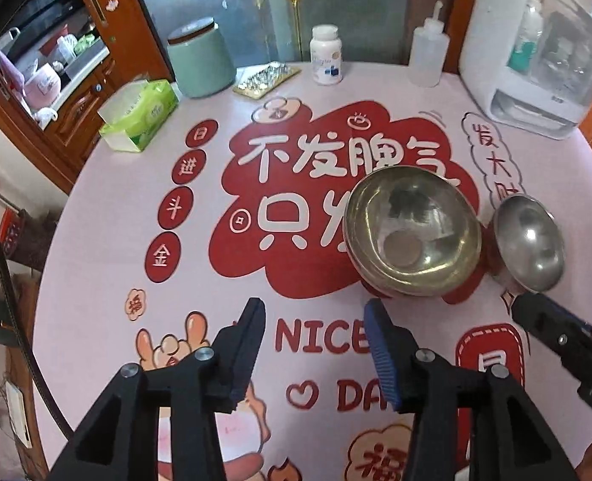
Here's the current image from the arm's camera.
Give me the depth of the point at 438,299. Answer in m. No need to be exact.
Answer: Roughly 0.23 m.
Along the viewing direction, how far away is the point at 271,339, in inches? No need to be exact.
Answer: Its depth is about 9 in.
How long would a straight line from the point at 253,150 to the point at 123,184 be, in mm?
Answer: Around 224 mm.
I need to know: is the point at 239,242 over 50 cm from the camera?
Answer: no
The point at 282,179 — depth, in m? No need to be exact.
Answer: Estimated at 0.31 m.
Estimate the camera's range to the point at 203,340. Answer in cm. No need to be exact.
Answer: Its depth is about 24 cm.
